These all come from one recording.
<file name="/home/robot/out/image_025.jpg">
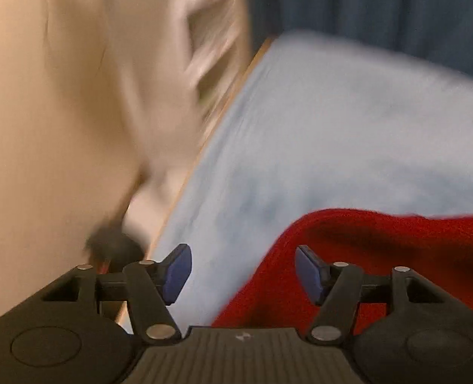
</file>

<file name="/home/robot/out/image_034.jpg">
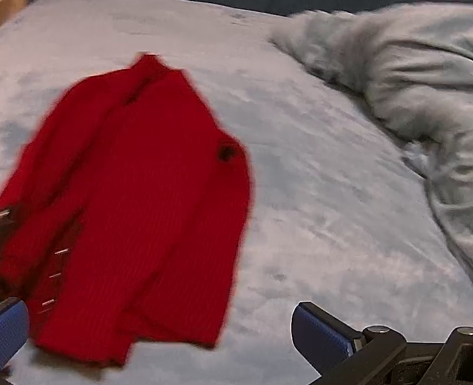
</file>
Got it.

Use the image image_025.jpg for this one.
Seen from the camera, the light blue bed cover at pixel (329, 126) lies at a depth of 65.1 cm.
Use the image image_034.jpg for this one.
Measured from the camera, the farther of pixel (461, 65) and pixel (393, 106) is pixel (393, 106).
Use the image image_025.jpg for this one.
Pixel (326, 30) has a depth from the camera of 96.6 cm.
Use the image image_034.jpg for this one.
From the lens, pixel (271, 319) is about 43.7 cm away.
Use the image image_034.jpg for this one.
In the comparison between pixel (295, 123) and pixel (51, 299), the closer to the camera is pixel (51, 299).
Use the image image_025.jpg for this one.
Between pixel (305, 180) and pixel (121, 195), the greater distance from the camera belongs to pixel (121, 195).
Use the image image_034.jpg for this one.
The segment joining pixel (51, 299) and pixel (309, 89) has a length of 80.2 cm.
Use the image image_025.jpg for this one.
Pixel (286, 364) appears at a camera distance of 5.1 cm.
